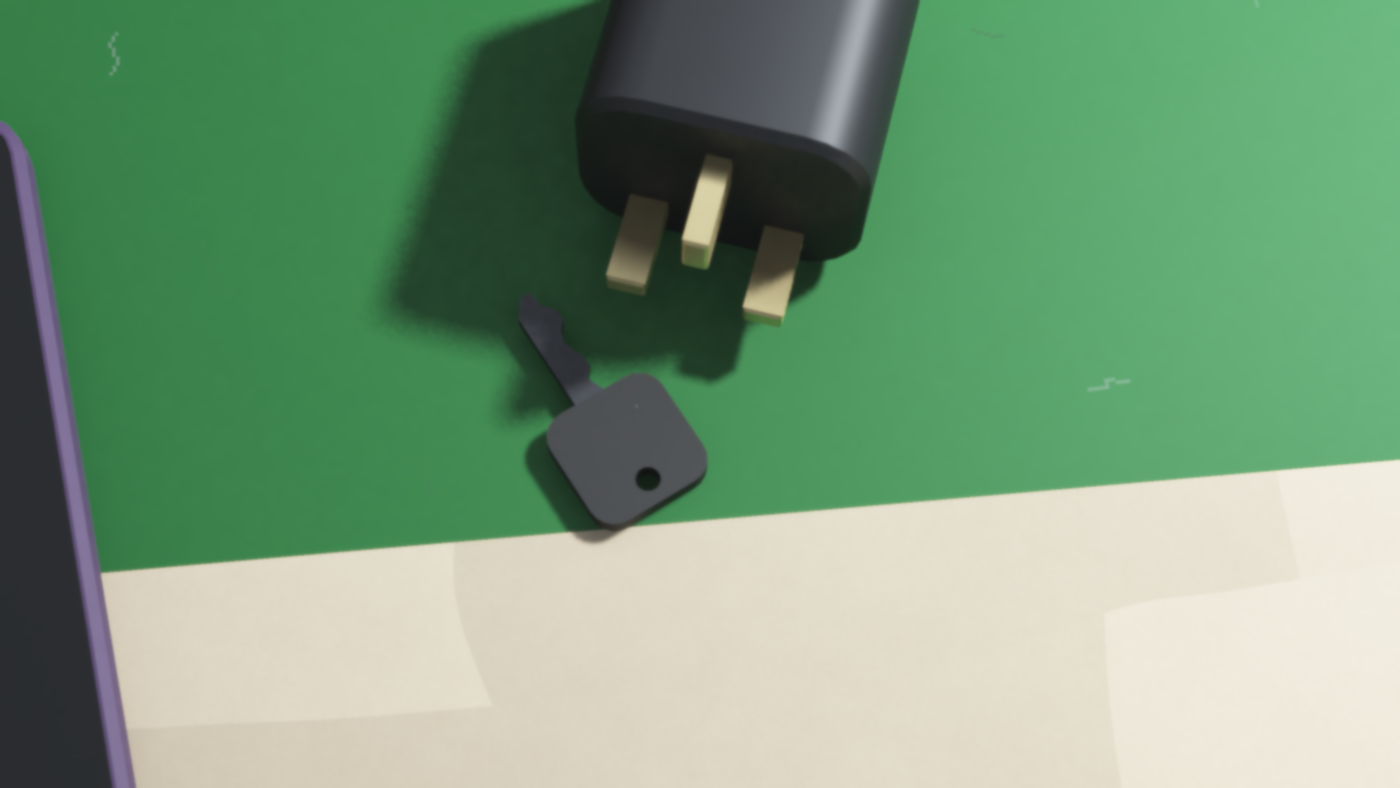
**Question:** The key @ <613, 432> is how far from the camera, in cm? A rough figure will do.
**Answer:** The distance between the lens and the key @ <613, 432> is 33 centimeters.

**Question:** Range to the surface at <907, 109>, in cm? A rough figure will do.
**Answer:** In this image, the depth of the surface at <907, 109> is roughly 35 centimeters.

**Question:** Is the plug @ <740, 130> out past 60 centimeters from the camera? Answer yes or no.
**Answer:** no

